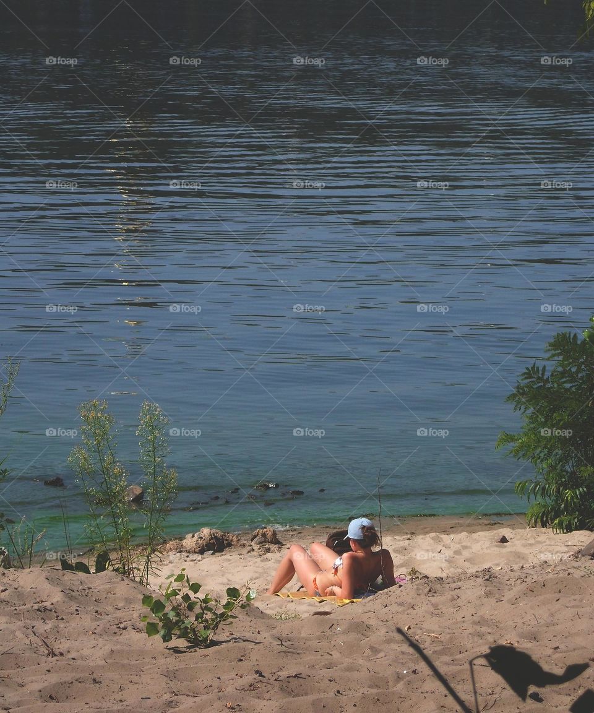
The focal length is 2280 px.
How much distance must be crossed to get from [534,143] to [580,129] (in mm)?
4192

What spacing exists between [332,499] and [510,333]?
11567 mm

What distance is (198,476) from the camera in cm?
2534

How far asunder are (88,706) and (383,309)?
25977 millimetres

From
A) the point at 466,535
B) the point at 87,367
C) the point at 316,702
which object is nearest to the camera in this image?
the point at 316,702

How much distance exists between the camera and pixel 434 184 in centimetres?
5706

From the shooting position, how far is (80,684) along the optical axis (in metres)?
12.7

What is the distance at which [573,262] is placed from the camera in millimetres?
44031

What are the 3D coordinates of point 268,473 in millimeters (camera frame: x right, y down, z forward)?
(-315, 1311, 25484)

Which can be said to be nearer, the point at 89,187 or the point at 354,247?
the point at 354,247

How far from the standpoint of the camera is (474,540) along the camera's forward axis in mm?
21203

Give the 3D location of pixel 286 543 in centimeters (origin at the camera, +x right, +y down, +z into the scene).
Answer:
(-10, 180, 2191)

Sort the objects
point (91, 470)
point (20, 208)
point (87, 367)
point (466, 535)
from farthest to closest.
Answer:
point (20, 208), point (87, 367), point (466, 535), point (91, 470)

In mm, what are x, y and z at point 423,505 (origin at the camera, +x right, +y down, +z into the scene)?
(1355, 1593, 24391)

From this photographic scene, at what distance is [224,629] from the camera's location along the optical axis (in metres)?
14.8

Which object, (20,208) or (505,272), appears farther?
(20,208)

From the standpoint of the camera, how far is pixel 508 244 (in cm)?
4769

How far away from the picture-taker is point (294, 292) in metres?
39.9

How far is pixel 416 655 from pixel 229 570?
21.6 ft

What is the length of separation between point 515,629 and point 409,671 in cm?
130

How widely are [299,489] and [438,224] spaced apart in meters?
26.8

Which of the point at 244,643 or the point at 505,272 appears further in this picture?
the point at 505,272

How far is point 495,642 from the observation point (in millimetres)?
13664
